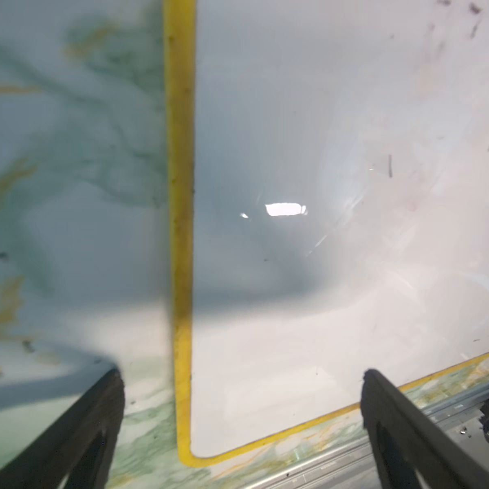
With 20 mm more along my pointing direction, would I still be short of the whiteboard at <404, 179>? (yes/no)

yes

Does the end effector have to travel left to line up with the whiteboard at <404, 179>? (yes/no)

no

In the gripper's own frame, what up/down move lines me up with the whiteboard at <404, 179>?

59 mm up

